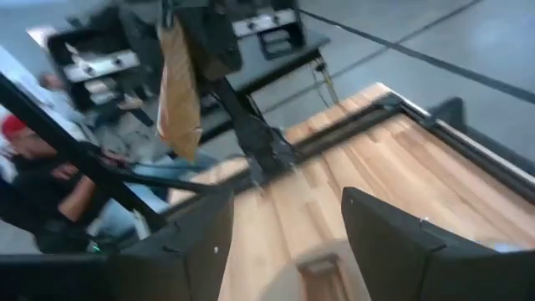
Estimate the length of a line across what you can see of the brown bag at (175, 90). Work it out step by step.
Actual size ≈ 2.1 cm
Opposite edges: (160, 91), (196, 89)
Apparent size = √((196 - 160)² + (91 - 89)²) = 36 px
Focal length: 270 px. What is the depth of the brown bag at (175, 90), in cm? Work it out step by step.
Distance from the camera = focal length · actual size / apparent size = 270 · 2.1 / 36 = 15.8 cm
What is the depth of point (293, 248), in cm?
54.0
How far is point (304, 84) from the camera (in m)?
2.811
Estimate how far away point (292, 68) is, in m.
0.945
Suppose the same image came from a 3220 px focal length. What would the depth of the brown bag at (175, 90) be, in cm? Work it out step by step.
Distance from the camera = focal length · actual size / apparent size = 3220 · 2.1 / 36 = 187.8 cm
